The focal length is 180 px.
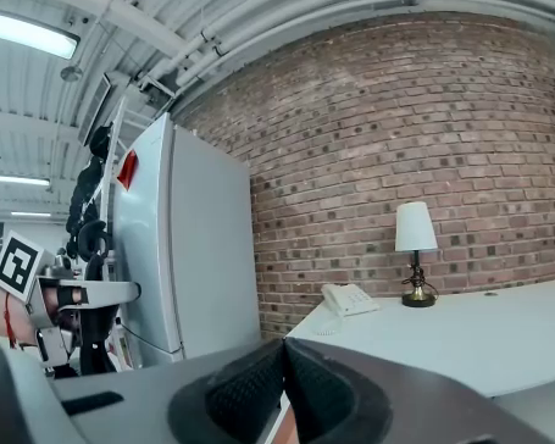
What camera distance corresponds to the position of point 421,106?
0.693m

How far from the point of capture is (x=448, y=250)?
58.9 cm

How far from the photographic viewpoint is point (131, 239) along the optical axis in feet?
1.952

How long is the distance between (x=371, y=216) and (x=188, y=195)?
756 millimetres

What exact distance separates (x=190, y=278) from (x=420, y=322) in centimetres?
75.4

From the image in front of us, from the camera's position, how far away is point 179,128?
0.644m

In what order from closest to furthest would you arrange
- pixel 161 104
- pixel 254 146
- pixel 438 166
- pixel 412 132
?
1. pixel 438 166
2. pixel 412 132
3. pixel 254 146
4. pixel 161 104

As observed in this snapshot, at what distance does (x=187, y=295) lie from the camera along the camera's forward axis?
56.5cm

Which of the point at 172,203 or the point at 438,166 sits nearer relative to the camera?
the point at 172,203

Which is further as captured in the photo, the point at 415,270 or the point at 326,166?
the point at 326,166

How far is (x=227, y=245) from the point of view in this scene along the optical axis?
802mm

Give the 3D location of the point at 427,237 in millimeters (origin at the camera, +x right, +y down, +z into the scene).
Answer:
(510, 37, 519)

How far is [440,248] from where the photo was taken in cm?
60.7

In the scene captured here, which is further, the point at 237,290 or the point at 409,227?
the point at 237,290

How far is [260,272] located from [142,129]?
1185 millimetres

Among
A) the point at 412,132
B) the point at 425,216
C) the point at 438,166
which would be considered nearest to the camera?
the point at 425,216

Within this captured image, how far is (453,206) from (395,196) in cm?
25.6

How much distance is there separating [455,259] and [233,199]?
1.036 meters

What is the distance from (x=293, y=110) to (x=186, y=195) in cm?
80.4

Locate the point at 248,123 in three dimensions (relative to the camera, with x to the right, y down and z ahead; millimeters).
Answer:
(-196, -662, 1186)

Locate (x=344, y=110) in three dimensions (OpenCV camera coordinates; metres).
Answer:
(0.342, -0.595, 0.881)

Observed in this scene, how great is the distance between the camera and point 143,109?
1.534 metres

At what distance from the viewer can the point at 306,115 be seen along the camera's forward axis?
983 millimetres
